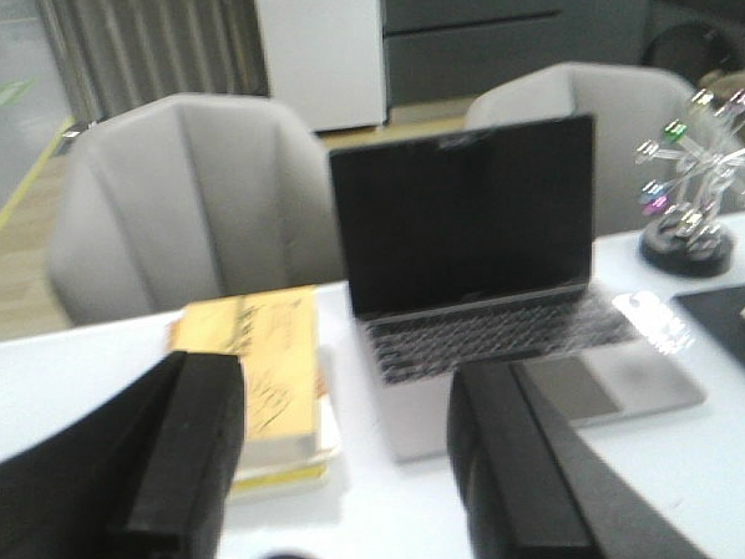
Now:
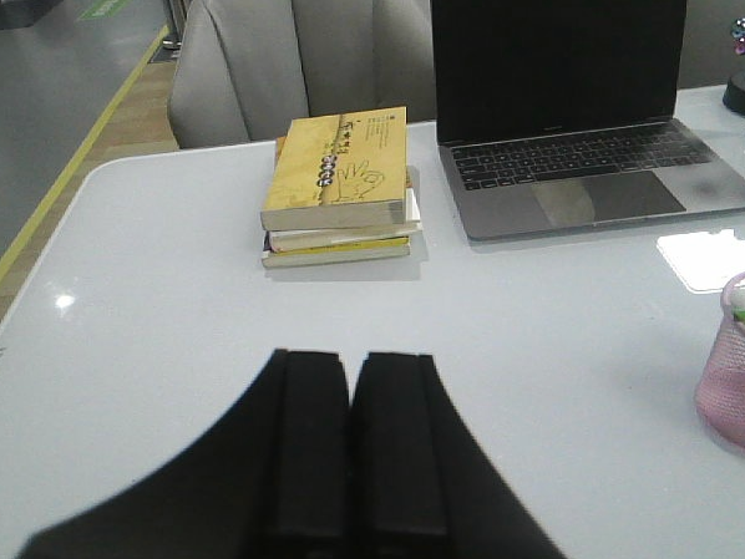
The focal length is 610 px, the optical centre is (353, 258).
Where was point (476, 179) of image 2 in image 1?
[397, 369]
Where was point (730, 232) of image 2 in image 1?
[674, 440]
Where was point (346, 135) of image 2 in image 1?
[247, 328]
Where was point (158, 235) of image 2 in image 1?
hidden
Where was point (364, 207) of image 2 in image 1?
[269, 442]
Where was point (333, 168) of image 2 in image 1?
hidden
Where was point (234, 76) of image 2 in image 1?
[127, 225]
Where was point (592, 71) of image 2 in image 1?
[507, 238]
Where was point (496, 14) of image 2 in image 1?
[404, 189]
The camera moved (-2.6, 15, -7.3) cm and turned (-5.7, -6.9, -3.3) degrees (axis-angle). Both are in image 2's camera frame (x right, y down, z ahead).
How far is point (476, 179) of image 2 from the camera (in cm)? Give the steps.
Same point in image 1: (397, 369)
Lens distortion: small
Corrected for the turn = (397, 369) rotated by (5.7, 6.9, 3.3) degrees = (466, 313)
Disparity in y = 313 - 179 = 134 px
Pixels from centre = 313 - 258 = 55 px
Depth = (focal length · move down - pixels from centre · move ahead) / disparity = (610 · 15 - 55 · (-7.3)) / 134 = (9150 - (-401.5)) / 134 = 9551.5 / 134 = 71.3 cm
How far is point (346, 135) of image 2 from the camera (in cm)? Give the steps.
Same point in image 1: (247, 328)
Lens distortion: small
Corrected for the turn = (247, 328) rotated by (5.7, 6.9, 3.3) degrees = (320, 262)
Disparity in y = 262 - 135 = 127 px
Pixels from centre = 262 - 258 = 4 px
Depth = (focal length · move down - pixels from centre · move ahead) / disparity = (610 · 15 - 4 · (-7.3)) / 127 = (9150 - (-29.2)) / 127 = 9179.2 / 127 = 72.3 cm
